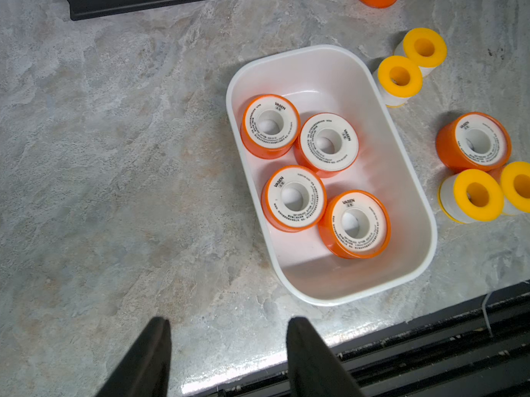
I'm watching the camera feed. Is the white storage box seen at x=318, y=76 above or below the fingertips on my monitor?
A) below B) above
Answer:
B)
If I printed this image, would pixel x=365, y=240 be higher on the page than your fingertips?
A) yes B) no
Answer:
A)
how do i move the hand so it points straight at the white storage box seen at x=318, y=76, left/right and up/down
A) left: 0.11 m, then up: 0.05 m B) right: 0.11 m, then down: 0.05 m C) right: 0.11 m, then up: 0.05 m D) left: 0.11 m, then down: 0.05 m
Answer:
C)
